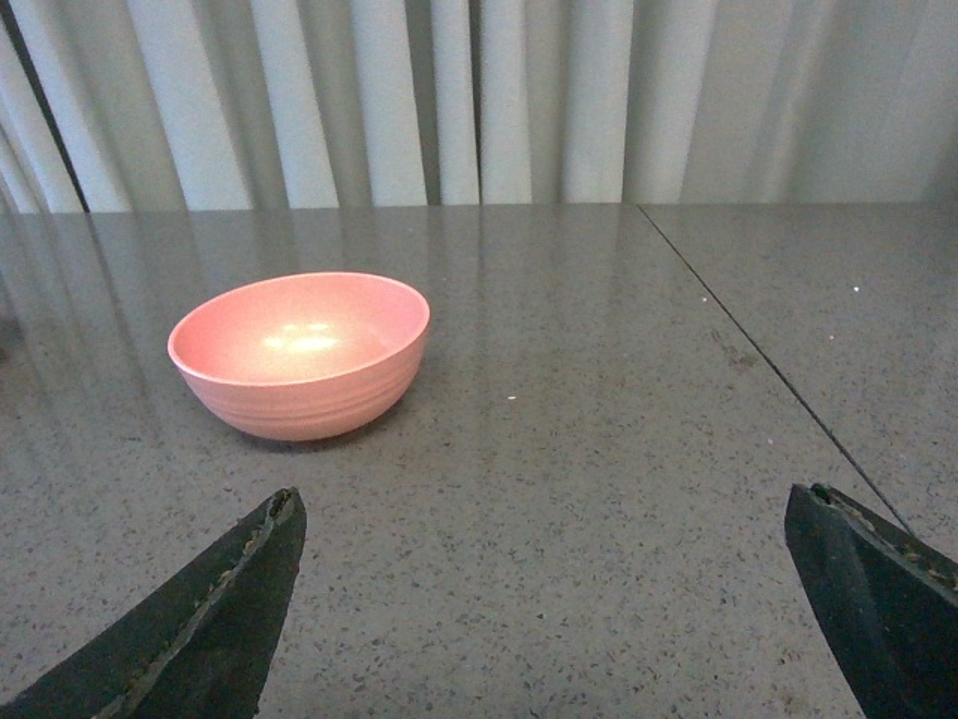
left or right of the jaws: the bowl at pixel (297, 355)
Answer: left
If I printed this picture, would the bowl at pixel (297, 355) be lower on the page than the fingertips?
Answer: no
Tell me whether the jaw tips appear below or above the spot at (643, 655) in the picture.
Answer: above
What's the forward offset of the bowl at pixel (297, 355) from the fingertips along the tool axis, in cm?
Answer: 26.1 cm
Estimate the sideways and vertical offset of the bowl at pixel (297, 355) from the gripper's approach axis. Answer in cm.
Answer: left by 12.7 cm, down by 11.7 cm
